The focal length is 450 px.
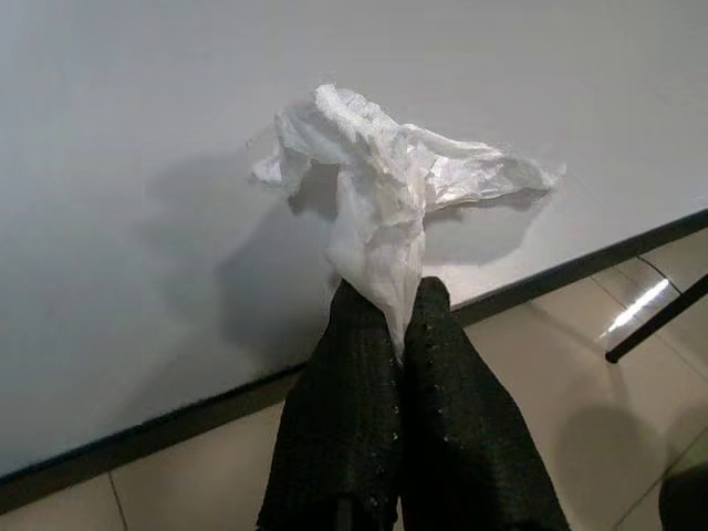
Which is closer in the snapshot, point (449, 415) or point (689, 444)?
point (449, 415)

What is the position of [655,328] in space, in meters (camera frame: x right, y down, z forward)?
(0.548, 0.127, 0.817)

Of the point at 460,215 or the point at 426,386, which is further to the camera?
the point at 460,215

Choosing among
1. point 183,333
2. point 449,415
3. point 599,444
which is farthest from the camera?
point 599,444

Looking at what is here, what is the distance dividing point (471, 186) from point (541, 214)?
0.029 meters

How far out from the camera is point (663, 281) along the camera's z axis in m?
0.923

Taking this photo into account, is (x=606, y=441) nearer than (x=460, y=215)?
No

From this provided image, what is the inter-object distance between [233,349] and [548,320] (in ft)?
2.901

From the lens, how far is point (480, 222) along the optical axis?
130mm

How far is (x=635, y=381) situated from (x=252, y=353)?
37.82 inches

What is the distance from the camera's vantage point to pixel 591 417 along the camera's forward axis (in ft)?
2.692

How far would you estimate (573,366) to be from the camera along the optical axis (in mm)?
855

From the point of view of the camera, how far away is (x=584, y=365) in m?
0.857

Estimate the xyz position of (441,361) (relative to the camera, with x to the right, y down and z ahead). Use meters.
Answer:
(0.013, 0.015, 0.065)

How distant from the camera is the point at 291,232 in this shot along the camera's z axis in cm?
12.2

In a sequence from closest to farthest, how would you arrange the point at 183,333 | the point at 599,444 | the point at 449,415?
the point at 449,415 → the point at 183,333 → the point at 599,444

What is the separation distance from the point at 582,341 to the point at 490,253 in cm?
86.3

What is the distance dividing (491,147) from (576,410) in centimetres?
85.4

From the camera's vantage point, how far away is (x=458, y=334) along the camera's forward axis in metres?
0.071

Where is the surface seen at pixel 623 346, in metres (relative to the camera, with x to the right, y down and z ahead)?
(0.518, 0.171, 0.865)

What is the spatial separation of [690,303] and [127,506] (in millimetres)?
961

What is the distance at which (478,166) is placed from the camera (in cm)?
12.0

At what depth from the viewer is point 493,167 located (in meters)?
0.120
